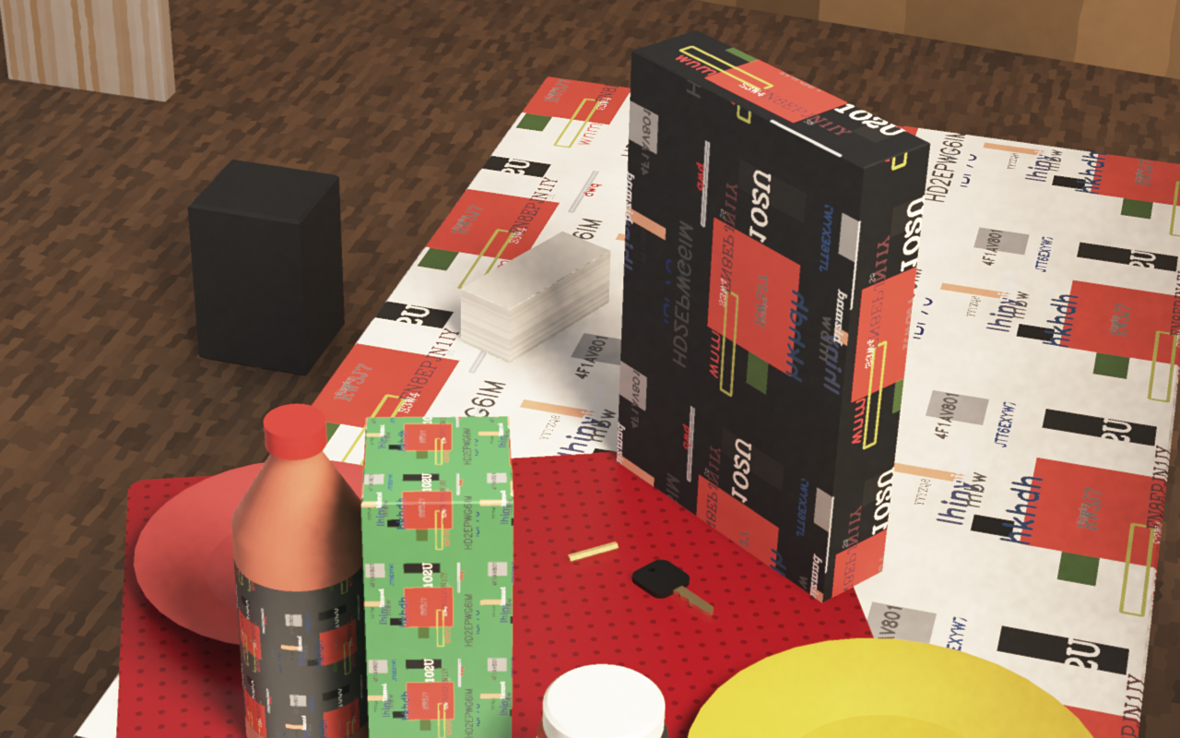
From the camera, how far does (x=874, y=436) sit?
127.7 centimetres

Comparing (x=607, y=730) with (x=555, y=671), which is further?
(x=555, y=671)

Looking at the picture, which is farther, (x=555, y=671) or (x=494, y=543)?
(x=555, y=671)

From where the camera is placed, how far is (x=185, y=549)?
4.358 feet

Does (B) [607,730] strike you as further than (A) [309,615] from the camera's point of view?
No

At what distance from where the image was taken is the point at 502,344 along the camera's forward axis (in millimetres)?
1528

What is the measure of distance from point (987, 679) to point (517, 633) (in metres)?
0.261

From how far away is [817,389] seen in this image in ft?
4.118

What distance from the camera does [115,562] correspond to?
240.5 centimetres

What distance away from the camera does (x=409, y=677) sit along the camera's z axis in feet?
3.637

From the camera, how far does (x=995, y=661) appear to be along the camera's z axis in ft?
4.181

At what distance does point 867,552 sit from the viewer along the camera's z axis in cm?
132.2

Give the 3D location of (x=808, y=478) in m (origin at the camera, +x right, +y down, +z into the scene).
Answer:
(0.123, 0.061, 1.286)

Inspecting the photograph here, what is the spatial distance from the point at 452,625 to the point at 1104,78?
8.628 ft

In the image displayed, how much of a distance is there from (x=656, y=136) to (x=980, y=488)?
12.43 inches

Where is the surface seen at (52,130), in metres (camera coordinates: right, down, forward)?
(-0.769, -0.341, 3.275)

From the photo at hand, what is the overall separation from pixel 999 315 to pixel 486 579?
635 mm
